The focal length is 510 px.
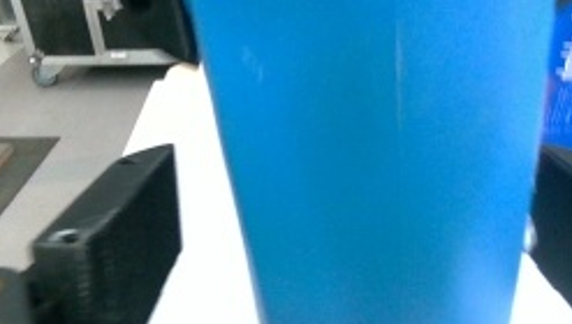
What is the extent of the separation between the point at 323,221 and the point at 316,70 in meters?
0.020

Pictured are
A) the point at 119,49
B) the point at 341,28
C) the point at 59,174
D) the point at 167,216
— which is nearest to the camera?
the point at 341,28

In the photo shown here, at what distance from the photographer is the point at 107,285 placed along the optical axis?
0.289 feet

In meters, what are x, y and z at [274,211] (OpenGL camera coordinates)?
(-0.001, -0.007, -0.067)

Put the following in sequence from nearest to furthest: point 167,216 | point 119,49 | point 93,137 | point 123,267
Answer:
point 123,267 < point 167,216 < point 93,137 < point 119,49

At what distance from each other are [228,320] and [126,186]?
0.516 ft

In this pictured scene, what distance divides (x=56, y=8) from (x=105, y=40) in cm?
20.7

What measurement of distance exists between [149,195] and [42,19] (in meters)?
2.136

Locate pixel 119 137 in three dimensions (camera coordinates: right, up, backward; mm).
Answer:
(-558, 83, -1709)

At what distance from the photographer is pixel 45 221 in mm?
1354

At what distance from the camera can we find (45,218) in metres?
1.366

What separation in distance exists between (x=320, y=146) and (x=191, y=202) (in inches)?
10.52

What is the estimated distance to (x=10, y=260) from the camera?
4.055ft

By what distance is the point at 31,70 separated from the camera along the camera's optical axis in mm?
2204

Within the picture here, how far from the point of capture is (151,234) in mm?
109

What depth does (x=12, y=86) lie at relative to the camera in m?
2.074

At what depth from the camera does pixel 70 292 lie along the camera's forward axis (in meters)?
0.084

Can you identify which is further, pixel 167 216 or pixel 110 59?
pixel 110 59

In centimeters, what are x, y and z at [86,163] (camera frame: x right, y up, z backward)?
(-61.5, -0.2, -158.1)

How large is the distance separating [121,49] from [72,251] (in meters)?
2.060

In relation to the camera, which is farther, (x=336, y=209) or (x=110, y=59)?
(x=110, y=59)

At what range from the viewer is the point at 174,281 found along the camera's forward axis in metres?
0.265

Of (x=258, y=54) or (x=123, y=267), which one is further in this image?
(x=123, y=267)
